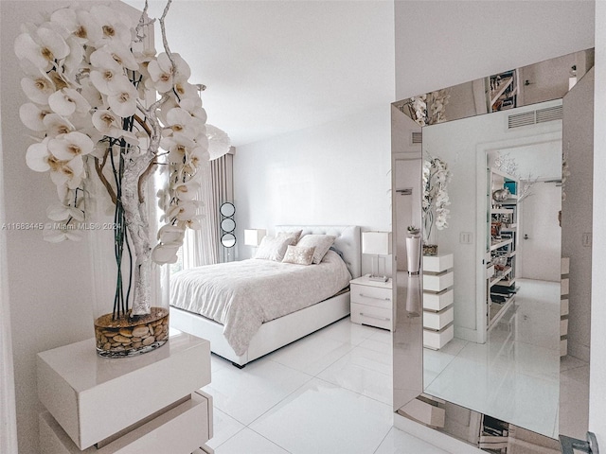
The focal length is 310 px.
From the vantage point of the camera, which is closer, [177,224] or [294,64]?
[177,224]

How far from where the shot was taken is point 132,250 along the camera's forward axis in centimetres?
91

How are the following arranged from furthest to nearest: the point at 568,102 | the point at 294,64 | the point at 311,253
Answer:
1. the point at 311,253
2. the point at 294,64
3. the point at 568,102

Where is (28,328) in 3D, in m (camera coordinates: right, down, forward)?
(-0.80, 0.30, 0.89)

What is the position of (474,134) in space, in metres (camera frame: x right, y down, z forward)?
(0.86, -0.46, 1.53)

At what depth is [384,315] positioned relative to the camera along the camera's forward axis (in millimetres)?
3422

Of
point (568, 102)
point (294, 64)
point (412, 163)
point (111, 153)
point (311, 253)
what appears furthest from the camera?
point (311, 253)

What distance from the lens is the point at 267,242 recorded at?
15.3 feet

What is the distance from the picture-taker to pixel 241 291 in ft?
8.85

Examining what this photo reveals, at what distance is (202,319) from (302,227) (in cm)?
226

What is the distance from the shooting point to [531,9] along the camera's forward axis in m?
1.36

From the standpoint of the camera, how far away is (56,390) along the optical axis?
75 cm

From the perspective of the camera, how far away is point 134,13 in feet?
3.64

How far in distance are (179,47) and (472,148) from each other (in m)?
2.32

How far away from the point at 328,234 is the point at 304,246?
546mm

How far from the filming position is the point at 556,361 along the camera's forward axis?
1.32 meters

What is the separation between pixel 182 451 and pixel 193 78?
3.01 meters

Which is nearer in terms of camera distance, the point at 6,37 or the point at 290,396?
the point at 6,37

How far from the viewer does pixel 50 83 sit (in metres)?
0.62

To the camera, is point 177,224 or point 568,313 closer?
point 177,224

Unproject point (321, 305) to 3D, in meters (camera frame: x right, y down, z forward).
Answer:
(0.21, 0.89, 3.44)

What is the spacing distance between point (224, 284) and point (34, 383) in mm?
1952

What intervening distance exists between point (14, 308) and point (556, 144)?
2.02 meters
